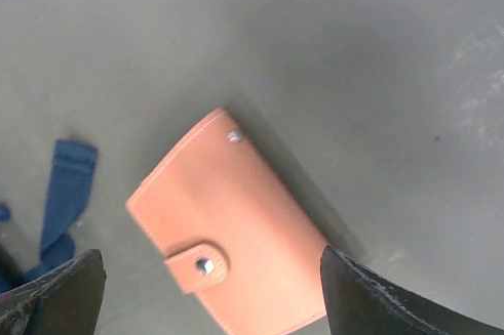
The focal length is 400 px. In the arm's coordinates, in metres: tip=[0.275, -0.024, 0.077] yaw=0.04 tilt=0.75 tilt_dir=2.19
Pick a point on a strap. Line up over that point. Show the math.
Strap: at (74, 159)
Where the gripper would land: (256, 226)
Error right in the picture ≈ -0.120 m
Error up in the picture ≈ 0.021 m
Picture right, in the arm's axes = (cos(yaw), sin(yaw)) = (cos(0.04), sin(0.04)) = (0.999, 0.040)
Picture up, in the arm's axes = (-sin(yaw), cos(yaw)) = (-0.040, 0.999)
Move = error right · picture right + error up · picture up = -0.120 · (0.999, 0.040) + 0.021 · (-0.040, 0.999) = (-0.121, 0.016) m
New position = tip + move = (0.275, -0.024) + (-0.121, 0.016) = (0.154, -0.008) m
Length of the move = √((-0.121)² + 0.016²) = 0.122 m
Lined up already (within 0.02 m)? 0.122 ≥ 0.02, so no
